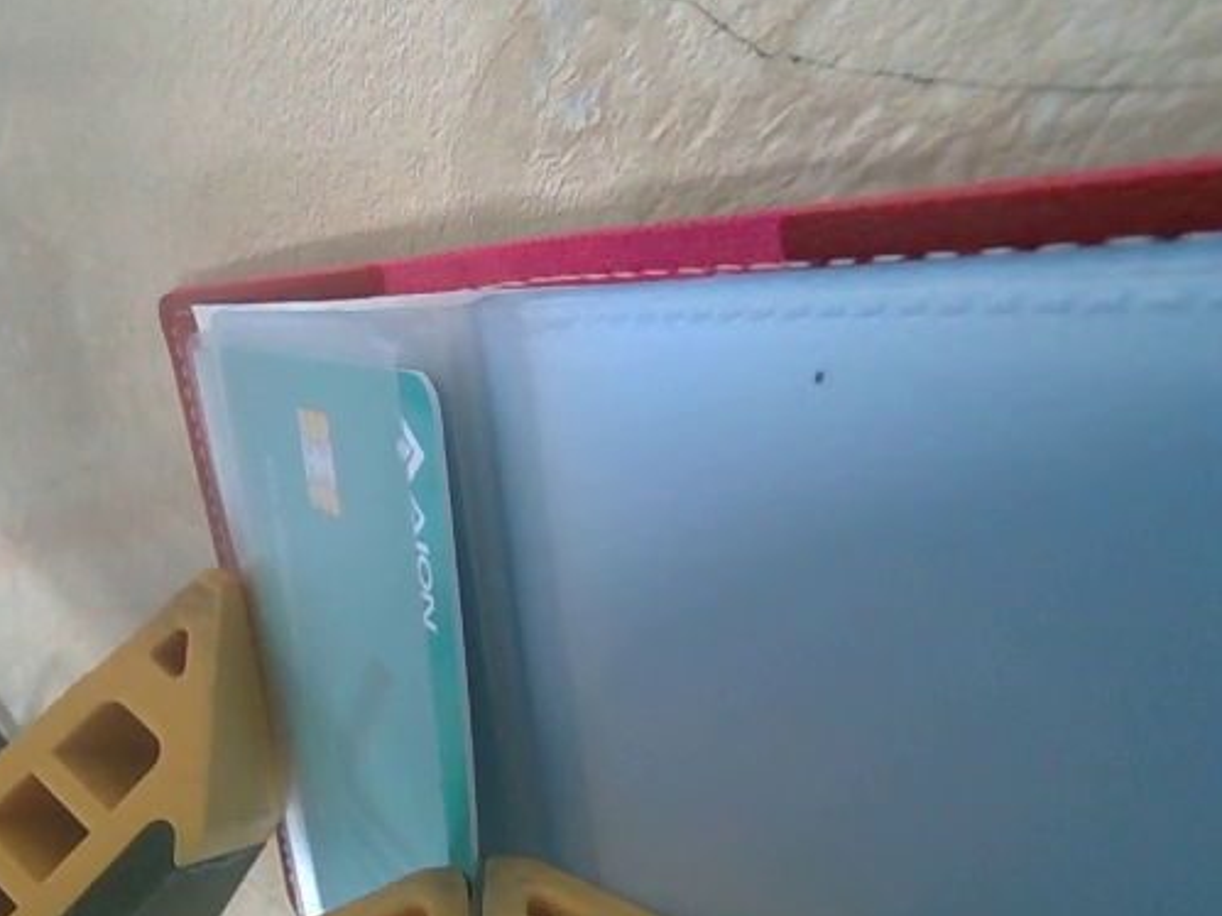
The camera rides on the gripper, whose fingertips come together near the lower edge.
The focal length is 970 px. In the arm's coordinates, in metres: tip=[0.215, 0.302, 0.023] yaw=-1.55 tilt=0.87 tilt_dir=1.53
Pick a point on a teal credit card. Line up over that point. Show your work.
Teal credit card: at (331, 446)
Going straight down, the gripper lands at: (540, 875)
Gap right in the picture: about -0.033 m
Gap up in the picture: about 0.038 m
Picture right, in the arm's axes = (cos(yaw), sin(yaw)) = (cos(-1.55), sin(-1.55)) = (0.021, -1.000)
Picture up, in the arm's axes = (-sin(yaw), cos(yaw)) = (1.000, 0.021)
Move = gap right * picture right + gap up * picture up = -0.033 * (0.021, -1.000) + 0.038 * (1.000, 0.021) = (0.037, 0.034) m
New position = tip + move = (0.215, 0.302) + (0.037, 0.034) = (0.252, 0.336) m
Length of the move = sqrt(0.037^2 + 0.034^2) = 0.050 m
Lined up already (within 0.02 m)? 0.050 >= 0.02, so no
